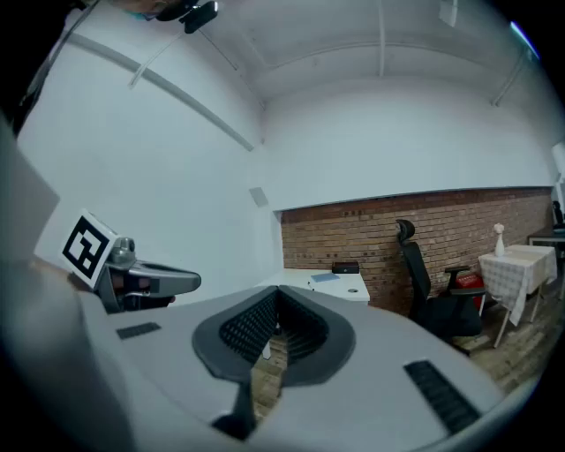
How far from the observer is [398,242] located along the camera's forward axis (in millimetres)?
927

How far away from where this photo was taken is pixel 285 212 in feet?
5.11

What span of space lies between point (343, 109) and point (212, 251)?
6.417ft

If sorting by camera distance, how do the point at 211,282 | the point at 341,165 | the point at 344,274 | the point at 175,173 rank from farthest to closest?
the point at 341,165
the point at 344,274
the point at 211,282
the point at 175,173

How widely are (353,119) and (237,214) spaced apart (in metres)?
1.57

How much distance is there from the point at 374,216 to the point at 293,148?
3.707 ft

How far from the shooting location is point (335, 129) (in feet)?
3.98

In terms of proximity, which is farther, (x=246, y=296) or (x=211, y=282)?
(x=211, y=282)

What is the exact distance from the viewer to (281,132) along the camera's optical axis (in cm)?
148.4

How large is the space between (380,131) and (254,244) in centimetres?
174.2

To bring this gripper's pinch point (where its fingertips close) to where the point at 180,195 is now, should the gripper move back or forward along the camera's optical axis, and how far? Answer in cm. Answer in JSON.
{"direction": "forward", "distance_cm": 60.2}

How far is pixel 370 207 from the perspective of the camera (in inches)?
46.28

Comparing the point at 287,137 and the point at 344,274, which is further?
the point at 287,137

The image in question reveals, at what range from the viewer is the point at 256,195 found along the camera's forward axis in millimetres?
1374

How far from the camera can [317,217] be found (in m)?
1.40

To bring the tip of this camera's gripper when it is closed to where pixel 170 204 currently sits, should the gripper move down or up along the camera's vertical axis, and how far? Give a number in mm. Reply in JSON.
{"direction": "up", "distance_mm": 157}

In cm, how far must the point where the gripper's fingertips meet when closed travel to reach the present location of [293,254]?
141.0

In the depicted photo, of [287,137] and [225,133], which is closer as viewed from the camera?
[225,133]

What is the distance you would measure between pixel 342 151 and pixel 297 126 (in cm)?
63.7

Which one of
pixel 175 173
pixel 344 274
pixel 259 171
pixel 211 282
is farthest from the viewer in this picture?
pixel 259 171

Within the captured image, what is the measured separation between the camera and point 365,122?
3.535 feet

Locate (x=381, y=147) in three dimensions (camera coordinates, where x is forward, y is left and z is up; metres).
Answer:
(1.012, -0.965, 0.718)

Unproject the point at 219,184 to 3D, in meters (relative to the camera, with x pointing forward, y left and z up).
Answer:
(1.009, 0.511, 0.303)

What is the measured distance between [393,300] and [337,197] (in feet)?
3.91

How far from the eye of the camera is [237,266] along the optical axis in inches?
42.58

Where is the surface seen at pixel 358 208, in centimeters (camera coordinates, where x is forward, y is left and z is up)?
(122.4, -76.9, 13.3)

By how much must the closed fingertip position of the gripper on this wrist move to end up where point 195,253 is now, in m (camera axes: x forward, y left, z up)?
(0.657, 0.552, -0.153)
